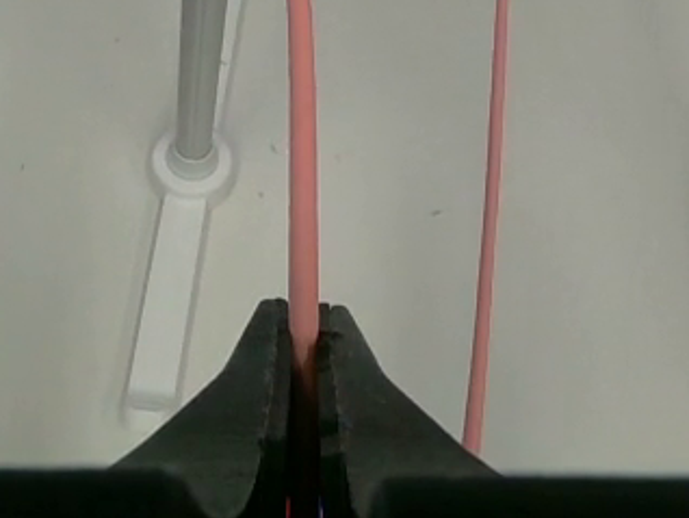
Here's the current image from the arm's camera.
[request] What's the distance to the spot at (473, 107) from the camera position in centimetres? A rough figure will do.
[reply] 66 cm.
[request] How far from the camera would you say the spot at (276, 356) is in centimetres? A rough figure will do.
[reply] 12 cm.
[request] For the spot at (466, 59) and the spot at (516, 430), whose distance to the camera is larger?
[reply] The spot at (466, 59).
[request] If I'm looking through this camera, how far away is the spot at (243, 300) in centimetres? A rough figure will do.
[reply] 57 cm.
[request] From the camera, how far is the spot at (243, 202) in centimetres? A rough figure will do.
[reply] 60 cm.
